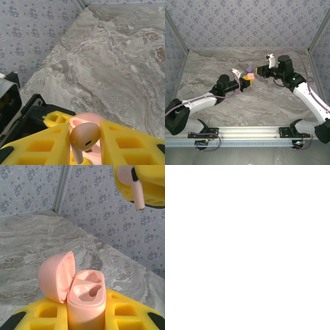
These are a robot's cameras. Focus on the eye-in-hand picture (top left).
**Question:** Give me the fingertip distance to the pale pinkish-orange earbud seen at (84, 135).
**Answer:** About 0.009 m.

